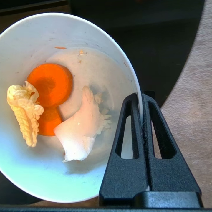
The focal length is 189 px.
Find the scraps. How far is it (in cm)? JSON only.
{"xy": [50, 85], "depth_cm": 15.9}
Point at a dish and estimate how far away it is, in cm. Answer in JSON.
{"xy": [23, 177], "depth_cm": 13.7}
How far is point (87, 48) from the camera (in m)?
0.158
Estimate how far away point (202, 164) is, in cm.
75.0
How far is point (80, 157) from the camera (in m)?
0.151
